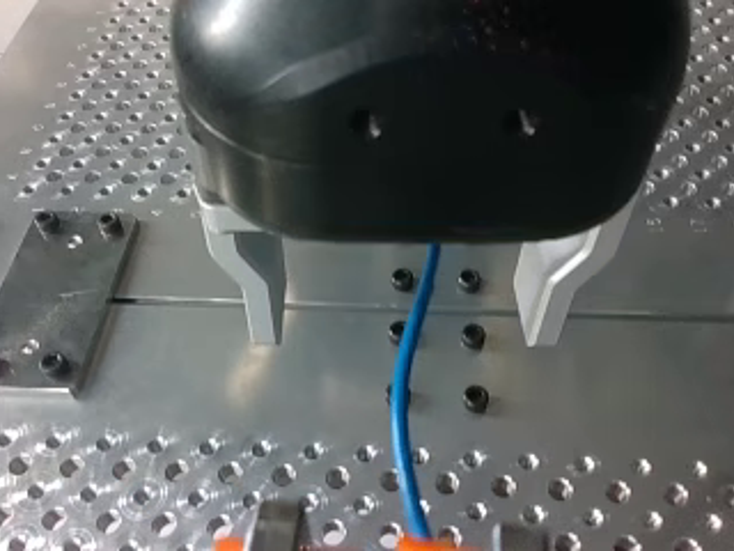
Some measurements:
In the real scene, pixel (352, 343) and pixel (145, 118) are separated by 195 mm, point to point.
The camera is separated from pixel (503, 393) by 276 mm.
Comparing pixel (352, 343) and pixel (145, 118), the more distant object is pixel (145, 118).
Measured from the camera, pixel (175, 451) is 263 mm away.
